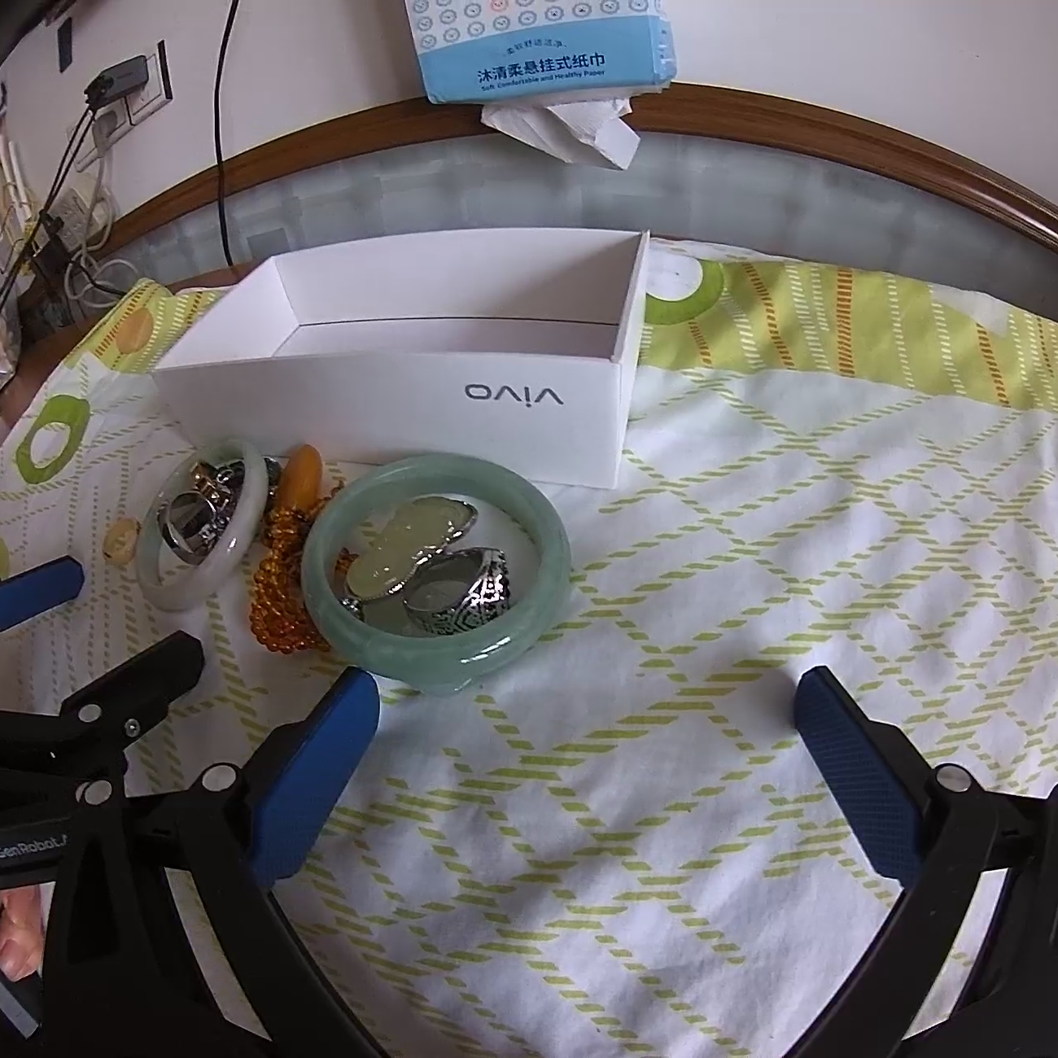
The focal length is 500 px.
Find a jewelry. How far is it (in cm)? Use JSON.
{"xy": [456, 592], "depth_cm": 11.5}
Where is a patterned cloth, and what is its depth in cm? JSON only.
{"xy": [895, 483], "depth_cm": 15.1}
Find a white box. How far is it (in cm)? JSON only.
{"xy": [519, 325], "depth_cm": 20.5}
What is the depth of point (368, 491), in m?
0.134
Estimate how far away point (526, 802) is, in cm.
9.9
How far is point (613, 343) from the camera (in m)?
0.194
